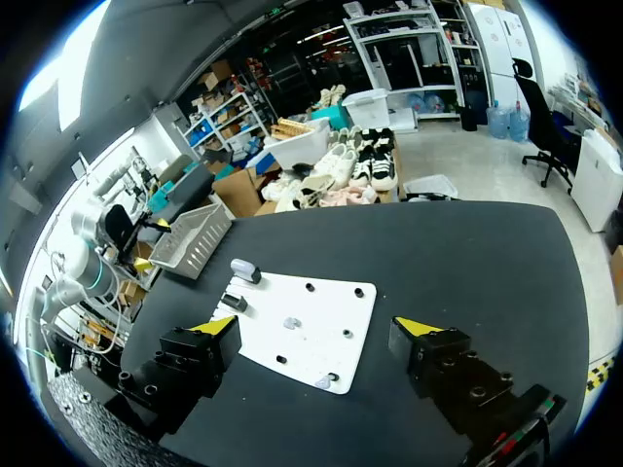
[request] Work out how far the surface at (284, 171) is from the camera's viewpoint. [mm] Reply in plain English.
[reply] Measured from the camera, the surface at (284, 171) is 1121 mm away.
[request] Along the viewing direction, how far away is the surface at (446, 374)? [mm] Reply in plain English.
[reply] From where the picture was taken, the surface at (446, 374) is about 56 mm away.
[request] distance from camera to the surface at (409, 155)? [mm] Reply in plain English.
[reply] In camera coordinates, the surface at (409, 155) has a depth of 1868 mm.
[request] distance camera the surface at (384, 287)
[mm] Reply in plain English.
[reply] The camera is separated from the surface at (384, 287) by 280 mm.
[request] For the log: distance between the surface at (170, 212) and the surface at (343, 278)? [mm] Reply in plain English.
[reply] The vector from the surface at (170, 212) to the surface at (343, 278) has a length of 1504 mm.
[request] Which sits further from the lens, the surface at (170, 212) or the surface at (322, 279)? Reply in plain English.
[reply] Of the surface at (322, 279) and the surface at (170, 212), the one sitting further away is the surface at (170, 212).
